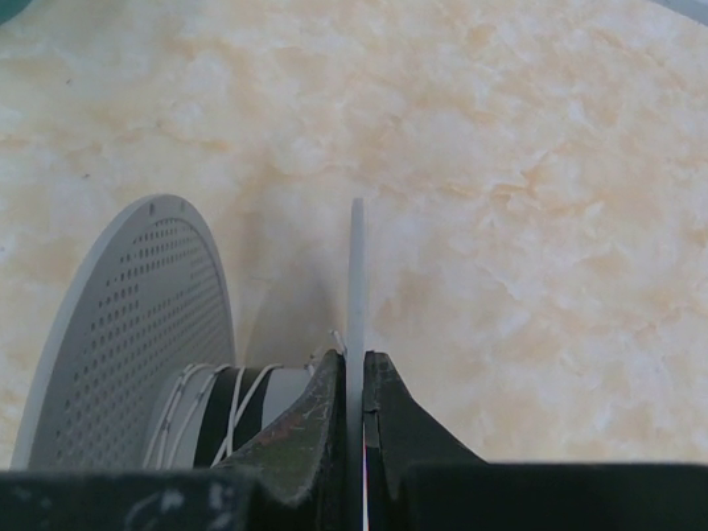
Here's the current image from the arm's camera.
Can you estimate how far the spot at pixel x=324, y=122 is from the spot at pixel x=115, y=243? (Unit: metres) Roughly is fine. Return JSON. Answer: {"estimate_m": 0.21}
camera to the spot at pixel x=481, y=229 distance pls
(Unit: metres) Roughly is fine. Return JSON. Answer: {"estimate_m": 0.35}
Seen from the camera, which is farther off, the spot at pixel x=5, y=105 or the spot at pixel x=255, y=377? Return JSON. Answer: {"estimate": "spot at pixel x=5, y=105"}
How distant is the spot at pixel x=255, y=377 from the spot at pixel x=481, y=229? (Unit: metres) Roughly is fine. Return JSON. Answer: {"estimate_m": 0.21}
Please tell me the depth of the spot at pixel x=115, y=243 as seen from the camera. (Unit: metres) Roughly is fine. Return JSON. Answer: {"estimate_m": 0.15}
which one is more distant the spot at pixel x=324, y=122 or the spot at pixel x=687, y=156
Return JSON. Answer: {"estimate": "spot at pixel x=687, y=156"}
